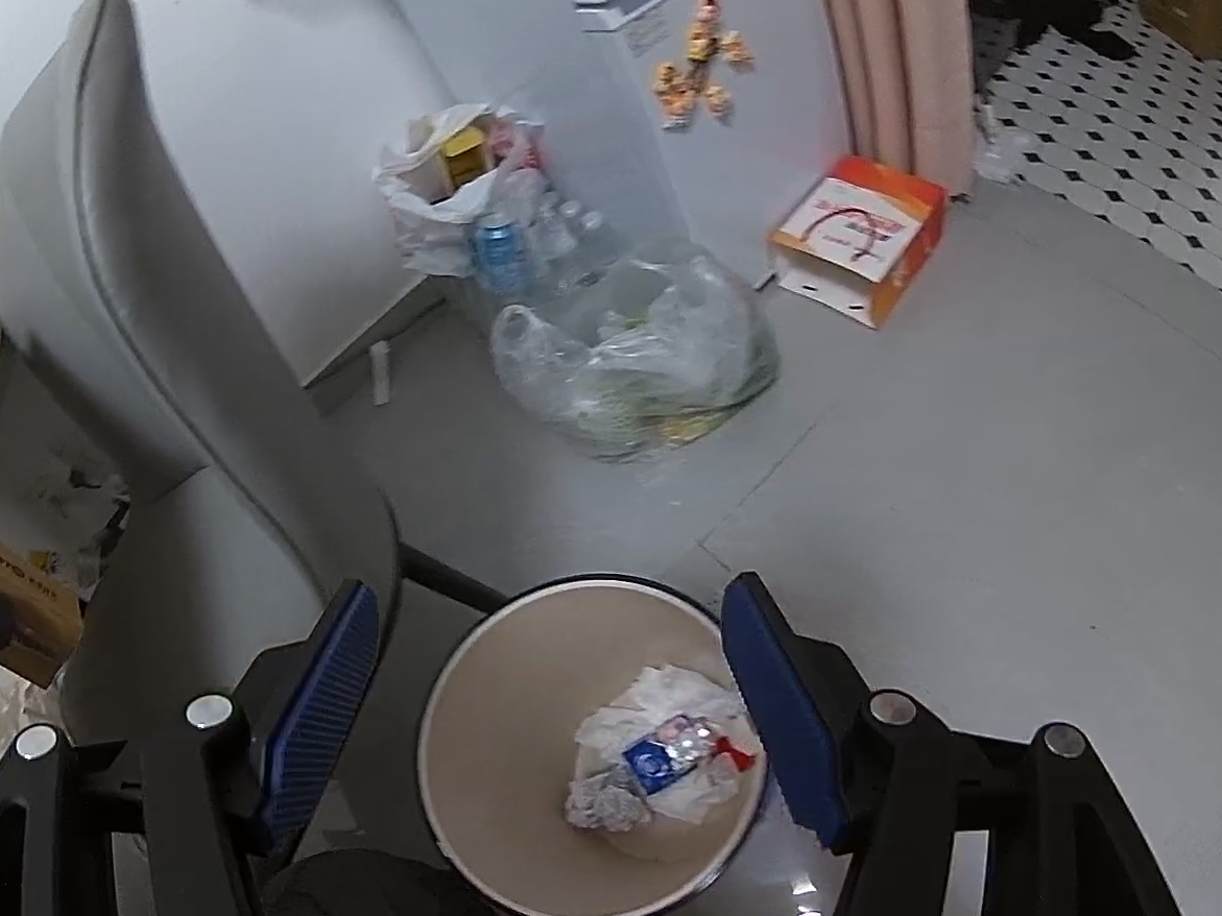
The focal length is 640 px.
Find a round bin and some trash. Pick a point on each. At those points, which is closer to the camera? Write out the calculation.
Round bin: at (555, 655), depth ≈ 49.5 cm
Trash: at (642, 358), depth ≈ 82.9 cm
Depths: 49.5 < 82.9
Closer: round bin
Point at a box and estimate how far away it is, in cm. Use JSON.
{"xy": [851, 249], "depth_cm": 88.5}
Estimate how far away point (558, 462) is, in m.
1.018
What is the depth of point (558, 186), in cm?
101.3
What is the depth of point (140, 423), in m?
0.613
